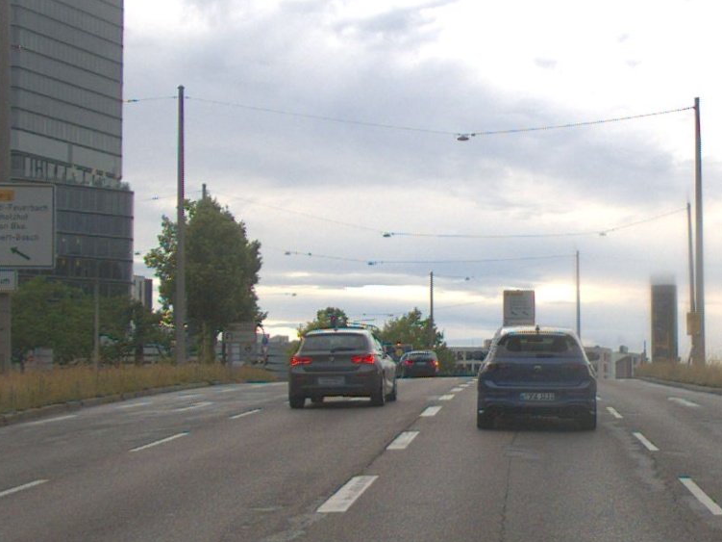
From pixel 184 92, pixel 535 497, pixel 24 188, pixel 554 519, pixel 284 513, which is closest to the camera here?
pixel 554 519

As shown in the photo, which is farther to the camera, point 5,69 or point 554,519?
point 5,69

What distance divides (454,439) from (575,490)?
641 centimetres

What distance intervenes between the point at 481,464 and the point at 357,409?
11.9 metres

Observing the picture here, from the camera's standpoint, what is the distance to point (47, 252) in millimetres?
36000

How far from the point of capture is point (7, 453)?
20630 millimetres

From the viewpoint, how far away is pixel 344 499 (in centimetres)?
1364

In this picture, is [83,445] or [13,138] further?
[13,138]

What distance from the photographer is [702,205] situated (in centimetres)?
6506

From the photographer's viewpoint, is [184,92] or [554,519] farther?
[184,92]

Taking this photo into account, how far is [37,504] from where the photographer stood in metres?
14.2

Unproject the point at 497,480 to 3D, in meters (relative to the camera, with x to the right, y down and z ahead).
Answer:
(1.33, 1.96, 15.14)

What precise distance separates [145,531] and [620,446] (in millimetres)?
8709

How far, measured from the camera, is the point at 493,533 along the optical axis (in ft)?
37.3

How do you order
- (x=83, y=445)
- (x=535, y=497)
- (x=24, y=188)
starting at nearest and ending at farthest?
(x=535, y=497) < (x=83, y=445) < (x=24, y=188)

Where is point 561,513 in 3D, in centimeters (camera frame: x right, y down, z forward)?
(162, 187, 1245)

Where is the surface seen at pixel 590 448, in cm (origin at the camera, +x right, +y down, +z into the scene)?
(283, 209, 1904)

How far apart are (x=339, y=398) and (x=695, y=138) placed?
3993cm

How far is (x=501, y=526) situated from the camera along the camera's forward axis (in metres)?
11.7

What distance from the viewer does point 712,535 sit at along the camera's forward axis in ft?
36.2

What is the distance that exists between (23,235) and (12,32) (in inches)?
173

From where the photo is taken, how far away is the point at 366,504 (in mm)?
13323

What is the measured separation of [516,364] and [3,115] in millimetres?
18461
